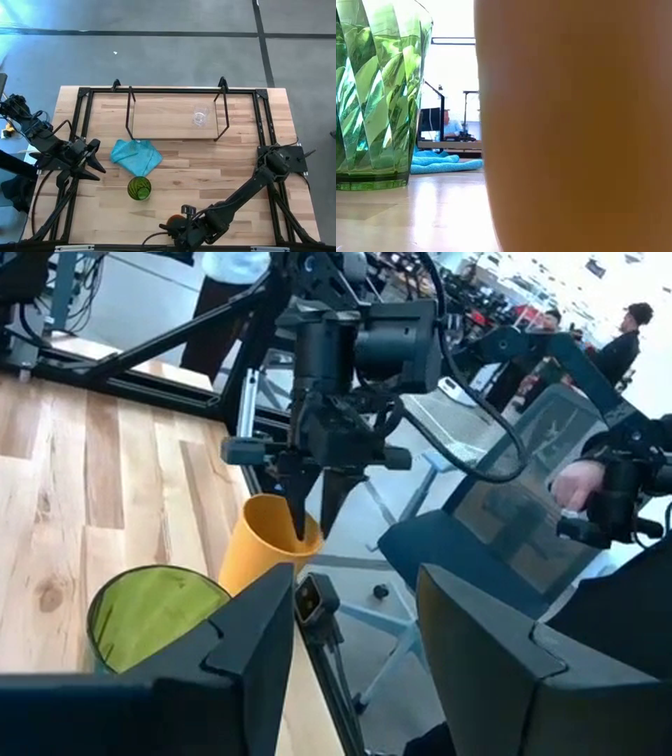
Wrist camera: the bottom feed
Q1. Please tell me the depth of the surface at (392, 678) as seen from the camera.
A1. 176.0 cm

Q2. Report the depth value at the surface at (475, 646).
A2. 7.8 cm

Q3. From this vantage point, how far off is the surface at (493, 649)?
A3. 7.2 cm

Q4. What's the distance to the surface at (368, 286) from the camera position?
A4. 40.9 cm

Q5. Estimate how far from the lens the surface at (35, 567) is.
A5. 41.2 cm

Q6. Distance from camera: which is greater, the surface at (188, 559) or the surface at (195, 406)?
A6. the surface at (195, 406)

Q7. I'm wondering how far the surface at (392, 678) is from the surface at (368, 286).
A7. 161.9 cm

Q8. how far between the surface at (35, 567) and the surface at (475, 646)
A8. 45.4 cm

